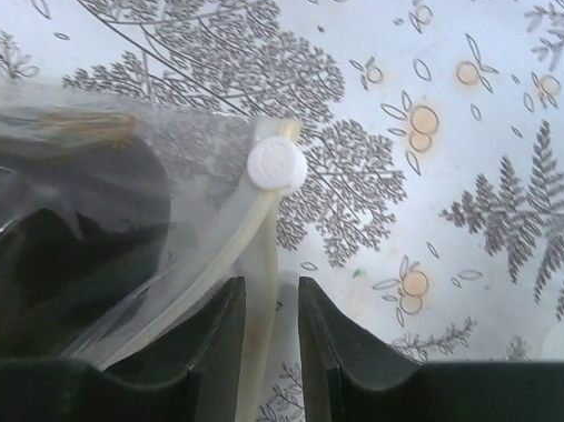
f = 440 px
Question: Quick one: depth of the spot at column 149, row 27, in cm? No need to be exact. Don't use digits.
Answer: Fifteen centimetres.

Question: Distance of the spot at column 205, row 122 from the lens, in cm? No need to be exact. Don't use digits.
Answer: Fifteen centimetres.

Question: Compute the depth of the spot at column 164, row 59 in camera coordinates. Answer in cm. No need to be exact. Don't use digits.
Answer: Fifteen centimetres.

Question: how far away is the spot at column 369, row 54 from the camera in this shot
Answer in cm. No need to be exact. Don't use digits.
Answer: Sixteen centimetres.

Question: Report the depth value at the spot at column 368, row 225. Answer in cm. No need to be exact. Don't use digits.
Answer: Sixteen centimetres.

